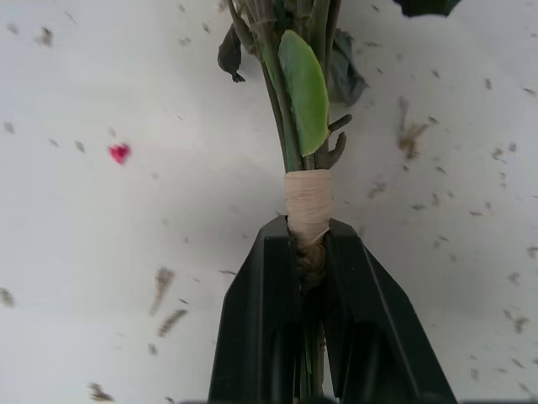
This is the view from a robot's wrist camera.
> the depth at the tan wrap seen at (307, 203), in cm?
Roughly 8 centimetres from the viewpoint.
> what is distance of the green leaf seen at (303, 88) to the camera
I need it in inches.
Roughly 3 inches from the viewpoint.
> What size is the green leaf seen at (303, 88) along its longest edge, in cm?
3 centimetres.
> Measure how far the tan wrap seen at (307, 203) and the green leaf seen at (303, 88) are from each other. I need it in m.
About 0.03 metres.
